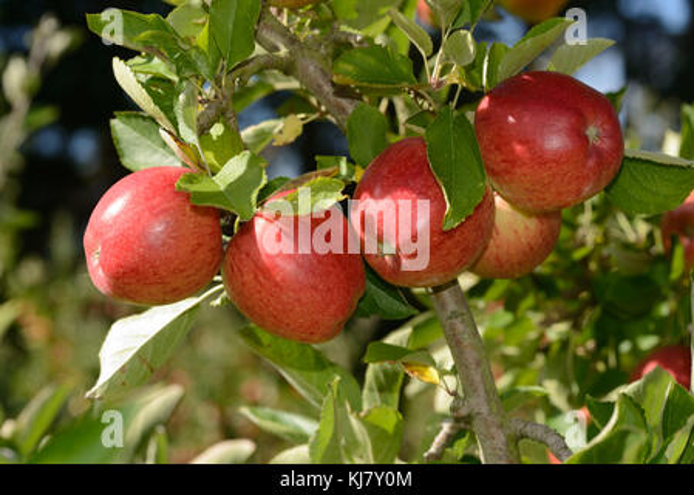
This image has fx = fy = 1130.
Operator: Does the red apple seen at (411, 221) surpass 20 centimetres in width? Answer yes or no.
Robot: no
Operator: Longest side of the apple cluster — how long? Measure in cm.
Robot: 26.9 centimetres
